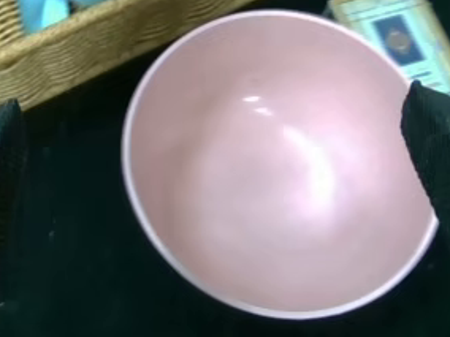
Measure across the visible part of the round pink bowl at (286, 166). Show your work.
True span: about 14.7 cm
Edges: (244, 12), (303, 319)
Apparent span = sqrt((303 - 244)^2 + (319 - 12)^2) = 313 px
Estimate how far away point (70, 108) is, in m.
0.315
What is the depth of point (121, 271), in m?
0.282
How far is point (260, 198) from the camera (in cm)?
29.0
